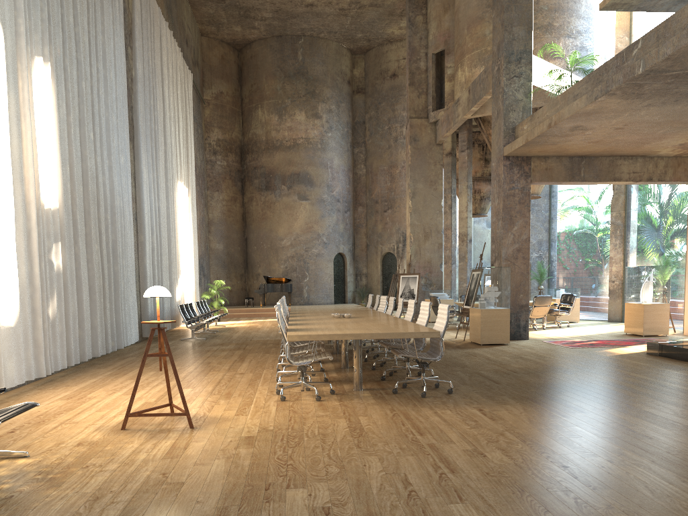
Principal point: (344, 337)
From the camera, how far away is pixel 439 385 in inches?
286

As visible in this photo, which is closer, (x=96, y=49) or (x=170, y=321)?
(x=170, y=321)

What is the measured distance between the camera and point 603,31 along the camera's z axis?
50.8ft

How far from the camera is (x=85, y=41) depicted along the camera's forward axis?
9991 mm

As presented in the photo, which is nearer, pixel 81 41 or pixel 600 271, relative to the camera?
pixel 81 41

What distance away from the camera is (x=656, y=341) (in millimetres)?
9700

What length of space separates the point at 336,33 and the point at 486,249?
1159 cm

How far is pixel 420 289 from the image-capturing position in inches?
764

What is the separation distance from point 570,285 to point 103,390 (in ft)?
108

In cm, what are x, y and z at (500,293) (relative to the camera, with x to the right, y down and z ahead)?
(1426, -399, 5365)

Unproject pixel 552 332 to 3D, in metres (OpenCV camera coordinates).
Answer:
(5.03, -0.12, 14.23)

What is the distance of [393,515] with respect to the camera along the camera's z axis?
326 centimetres

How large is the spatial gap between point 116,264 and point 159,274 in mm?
3585

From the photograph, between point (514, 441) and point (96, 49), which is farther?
point (96, 49)

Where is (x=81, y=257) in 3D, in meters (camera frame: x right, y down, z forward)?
(-4.17, -1.27, 9.39)

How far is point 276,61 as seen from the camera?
2470 centimetres

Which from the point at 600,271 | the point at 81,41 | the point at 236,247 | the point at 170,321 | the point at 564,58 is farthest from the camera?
the point at 600,271

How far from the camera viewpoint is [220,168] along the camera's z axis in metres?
25.3

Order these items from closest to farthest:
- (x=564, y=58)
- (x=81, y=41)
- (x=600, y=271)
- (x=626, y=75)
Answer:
(x=626, y=75) → (x=81, y=41) → (x=564, y=58) → (x=600, y=271)

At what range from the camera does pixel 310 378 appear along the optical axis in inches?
288

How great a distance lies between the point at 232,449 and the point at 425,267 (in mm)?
15490

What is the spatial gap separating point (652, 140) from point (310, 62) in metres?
17.3

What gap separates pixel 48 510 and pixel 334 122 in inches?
960
